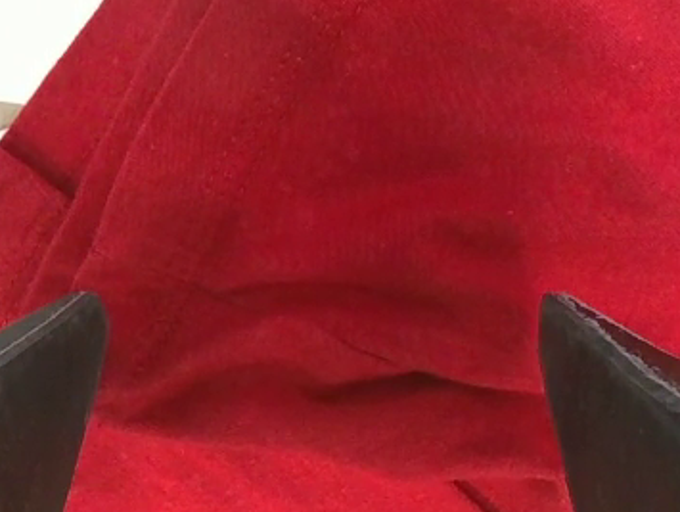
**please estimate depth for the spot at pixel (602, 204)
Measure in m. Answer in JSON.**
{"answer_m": 0.156}

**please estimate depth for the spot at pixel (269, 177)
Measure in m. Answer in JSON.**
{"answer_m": 0.156}

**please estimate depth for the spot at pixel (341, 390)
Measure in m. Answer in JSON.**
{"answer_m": 0.171}

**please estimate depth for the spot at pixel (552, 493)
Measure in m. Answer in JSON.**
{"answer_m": 0.184}

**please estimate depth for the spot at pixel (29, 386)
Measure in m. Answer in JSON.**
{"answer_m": 0.117}

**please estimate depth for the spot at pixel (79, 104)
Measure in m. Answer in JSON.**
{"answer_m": 0.155}

